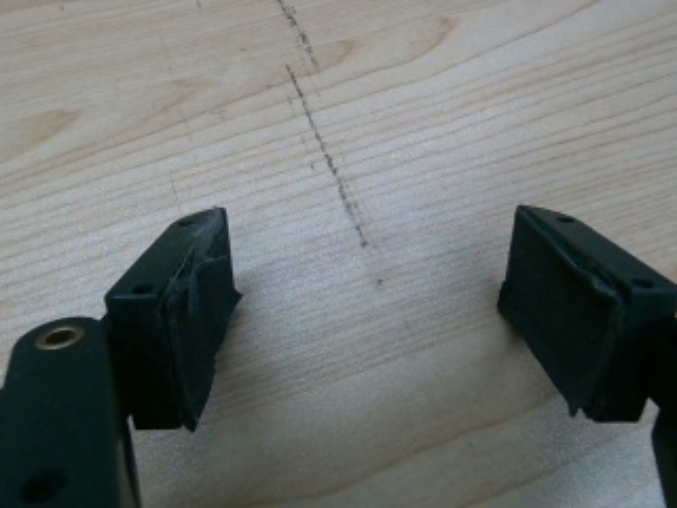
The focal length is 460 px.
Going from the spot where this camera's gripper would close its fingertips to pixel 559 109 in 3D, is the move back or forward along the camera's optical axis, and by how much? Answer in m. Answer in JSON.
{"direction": "forward", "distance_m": 0.020}

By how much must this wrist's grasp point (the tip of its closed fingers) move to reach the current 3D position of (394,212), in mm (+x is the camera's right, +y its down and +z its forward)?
(9, -6, 5)

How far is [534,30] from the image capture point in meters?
0.141

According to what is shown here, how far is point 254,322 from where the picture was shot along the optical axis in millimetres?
101

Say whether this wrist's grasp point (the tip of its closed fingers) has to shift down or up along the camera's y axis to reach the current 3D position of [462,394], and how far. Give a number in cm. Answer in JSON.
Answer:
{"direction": "down", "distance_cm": 3.4}

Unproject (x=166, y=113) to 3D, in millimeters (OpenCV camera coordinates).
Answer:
(-47, -39, 126)

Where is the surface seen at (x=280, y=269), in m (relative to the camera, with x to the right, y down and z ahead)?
(-0.013, 0.004, 0.106)

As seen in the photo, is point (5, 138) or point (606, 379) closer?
point (606, 379)

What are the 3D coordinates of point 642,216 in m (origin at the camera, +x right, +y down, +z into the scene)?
(0.076, -0.009, 0.113)

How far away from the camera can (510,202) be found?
11.5 cm

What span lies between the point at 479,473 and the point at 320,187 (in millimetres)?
73

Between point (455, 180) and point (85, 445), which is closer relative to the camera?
point (85, 445)

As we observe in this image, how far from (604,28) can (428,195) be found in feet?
0.285

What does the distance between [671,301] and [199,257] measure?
7.1 centimetres

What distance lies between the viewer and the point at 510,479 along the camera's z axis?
0.088 m

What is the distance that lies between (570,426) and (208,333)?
7.4 cm

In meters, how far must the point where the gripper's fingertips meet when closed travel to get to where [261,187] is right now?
0.029

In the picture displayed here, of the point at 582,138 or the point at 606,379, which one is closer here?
the point at 606,379

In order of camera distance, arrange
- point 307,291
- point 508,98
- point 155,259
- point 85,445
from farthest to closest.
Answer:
point 508,98 → point 307,291 → point 155,259 → point 85,445

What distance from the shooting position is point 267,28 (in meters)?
0.140

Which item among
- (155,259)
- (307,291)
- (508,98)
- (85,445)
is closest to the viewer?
(85,445)

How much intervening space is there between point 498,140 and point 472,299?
0.153 feet

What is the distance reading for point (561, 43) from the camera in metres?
0.139

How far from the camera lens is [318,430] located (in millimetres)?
91

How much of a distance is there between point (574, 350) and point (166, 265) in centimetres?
6.6

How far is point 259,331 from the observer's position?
100 millimetres

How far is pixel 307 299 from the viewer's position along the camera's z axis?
103mm
